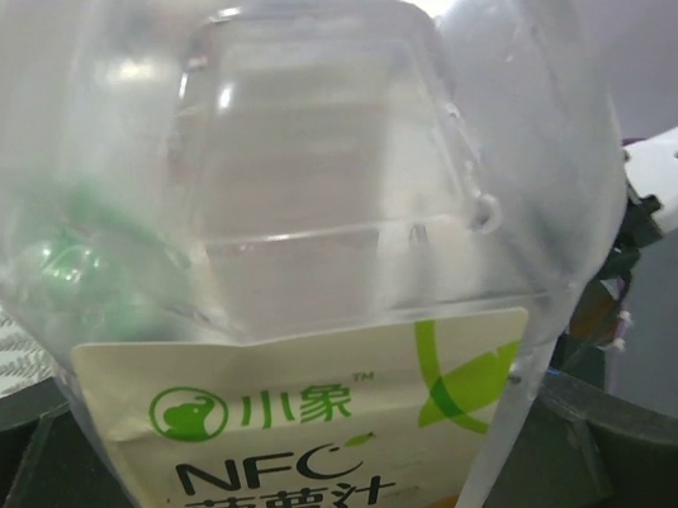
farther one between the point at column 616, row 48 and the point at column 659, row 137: the point at column 616, row 48
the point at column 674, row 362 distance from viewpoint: 20 in
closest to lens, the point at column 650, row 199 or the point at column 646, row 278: the point at column 650, row 199
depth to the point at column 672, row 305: 22 in
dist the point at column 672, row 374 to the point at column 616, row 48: 15 in
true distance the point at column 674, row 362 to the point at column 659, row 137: 10 in
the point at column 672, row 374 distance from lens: 20 in
